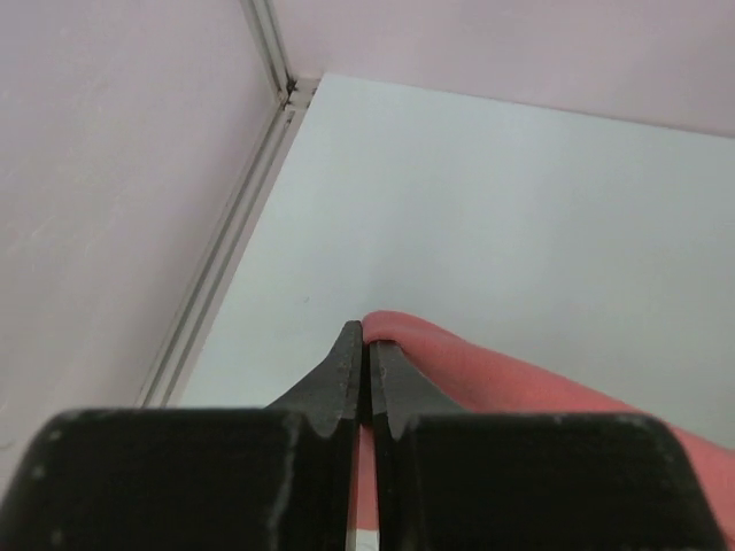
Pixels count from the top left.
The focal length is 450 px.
[request] Less than 3.5cm from the camera: is that where the surface at [315, 514] is?
Options: Yes | No
[reply] No
[request] Work out how much farther the surface at [719, 206] lies from the camera than the surface at [387, 400] does.
Options: 27.8cm | 46.9cm | 16.5cm
[reply] 46.9cm
[request] Which has more distance from the camera: the surface at [510, 465] or the surface at [513, 132]?
Options: the surface at [513, 132] | the surface at [510, 465]
[reply] the surface at [513, 132]
[request] What depth does the camera see the surface at [137, 24] at?
Options: 23.5cm | 12.5cm | 44.4cm
[reply] 44.4cm
[request] Length of the straight line joining the surface at [137, 24] and the surface at [719, 206]?
Options: 70.4cm | 16.3cm | 33.8cm | 7.8cm
[reply] 70.4cm
[request] What depth would a depth sensor at the camera report for the surface at [623, 258]?
Options: 20.6cm | 53.6cm | 12.7cm | 33.2cm
[reply] 53.6cm
[request] Can you measure the surface at [513, 132] to the surface at [623, 258]?
Options: 12.3cm | 6.6cm | 22.9cm
[reply] 22.9cm
